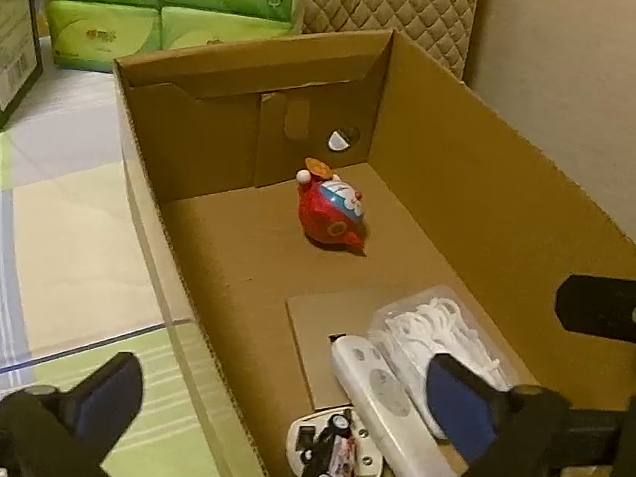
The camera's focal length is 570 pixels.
> What sign is the cardboard box at (467, 207)'s horizontal offset from centre if rightward counts as positive, negative or positive?
Positive
> Trimming one side off the image so that the part of the cardboard box at (467, 207) is cut out, which side goes, the right or left?
Right
